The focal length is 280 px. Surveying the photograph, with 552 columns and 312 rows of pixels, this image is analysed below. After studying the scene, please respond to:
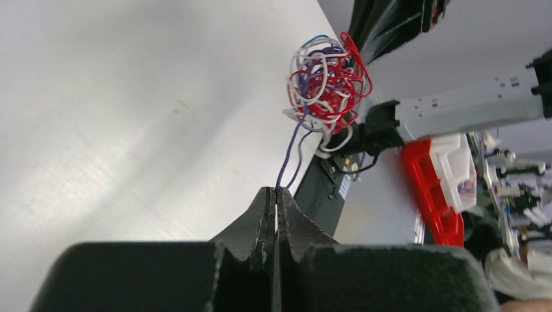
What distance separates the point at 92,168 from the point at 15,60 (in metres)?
0.11

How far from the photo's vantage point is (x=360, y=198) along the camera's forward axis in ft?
2.20

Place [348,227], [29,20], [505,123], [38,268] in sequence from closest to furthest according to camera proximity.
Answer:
[38,268]
[29,20]
[505,123]
[348,227]

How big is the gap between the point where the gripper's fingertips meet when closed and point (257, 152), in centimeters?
30.1

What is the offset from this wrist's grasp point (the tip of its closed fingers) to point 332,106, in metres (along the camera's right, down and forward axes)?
(0.048, -0.060, 0.089)

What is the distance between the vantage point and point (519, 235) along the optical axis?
2290 mm

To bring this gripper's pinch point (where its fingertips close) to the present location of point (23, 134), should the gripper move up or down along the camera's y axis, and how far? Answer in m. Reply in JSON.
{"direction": "up", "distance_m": 0.036}

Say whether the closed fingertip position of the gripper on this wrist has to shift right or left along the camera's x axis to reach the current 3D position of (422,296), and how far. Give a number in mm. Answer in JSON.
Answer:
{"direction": "right", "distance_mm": 16}

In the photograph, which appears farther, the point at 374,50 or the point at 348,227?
the point at 348,227

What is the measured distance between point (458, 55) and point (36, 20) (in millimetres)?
813

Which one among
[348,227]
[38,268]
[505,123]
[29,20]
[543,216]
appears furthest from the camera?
[543,216]

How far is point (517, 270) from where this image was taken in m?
2.19

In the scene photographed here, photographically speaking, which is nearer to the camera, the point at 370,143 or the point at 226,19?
the point at 226,19

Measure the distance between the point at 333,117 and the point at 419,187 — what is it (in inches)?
32.08

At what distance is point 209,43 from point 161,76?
0.10 meters

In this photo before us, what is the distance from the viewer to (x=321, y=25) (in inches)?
26.86

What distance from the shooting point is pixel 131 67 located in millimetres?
325

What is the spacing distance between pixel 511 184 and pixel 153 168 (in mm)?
2925

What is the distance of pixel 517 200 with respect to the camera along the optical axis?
234.1 centimetres

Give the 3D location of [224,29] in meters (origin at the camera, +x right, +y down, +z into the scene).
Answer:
(-0.084, -0.198, 0.441)

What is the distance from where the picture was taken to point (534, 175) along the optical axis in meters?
2.14

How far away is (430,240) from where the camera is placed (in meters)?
1.00

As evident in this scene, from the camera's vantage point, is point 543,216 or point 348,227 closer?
point 348,227

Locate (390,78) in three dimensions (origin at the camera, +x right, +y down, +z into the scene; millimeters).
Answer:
(325, -222, 804)

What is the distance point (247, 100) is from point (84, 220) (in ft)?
0.91

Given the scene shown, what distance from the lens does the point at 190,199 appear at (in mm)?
352

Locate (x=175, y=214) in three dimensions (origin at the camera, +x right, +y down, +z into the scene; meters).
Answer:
(-0.122, 0.070, 0.334)
